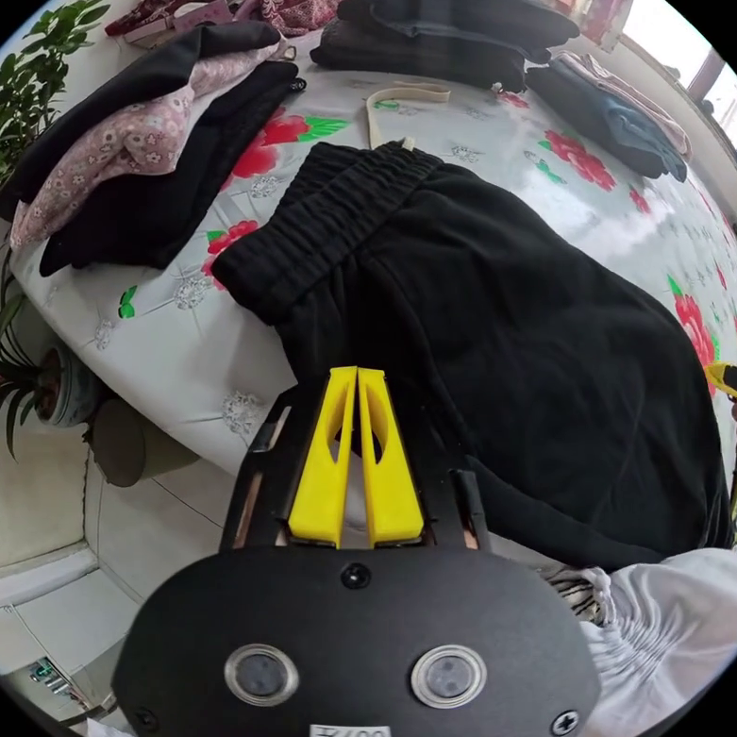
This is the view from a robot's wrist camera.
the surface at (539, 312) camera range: 17.6 cm
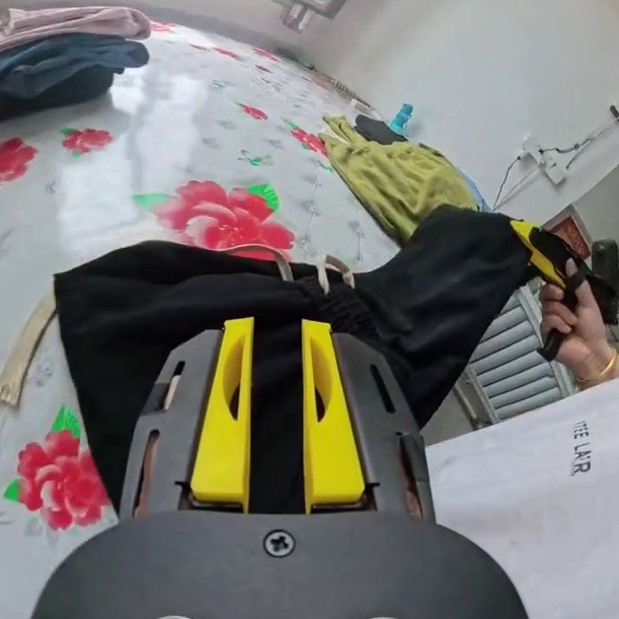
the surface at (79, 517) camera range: 12.7 cm
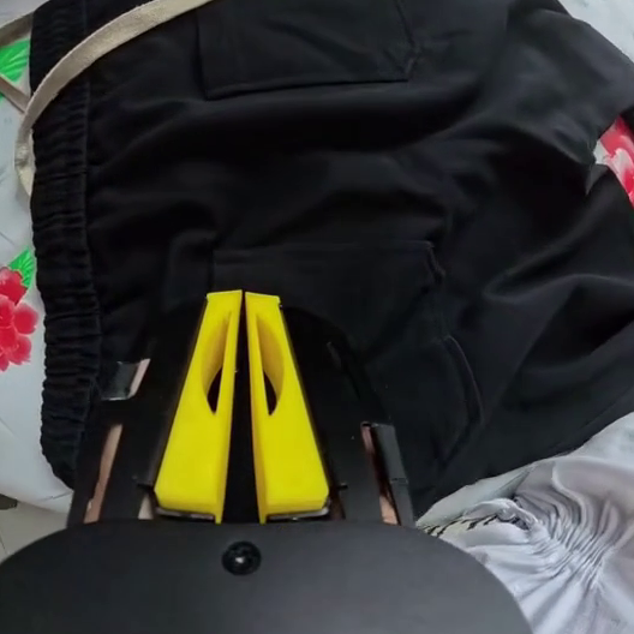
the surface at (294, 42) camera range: 17.5 cm
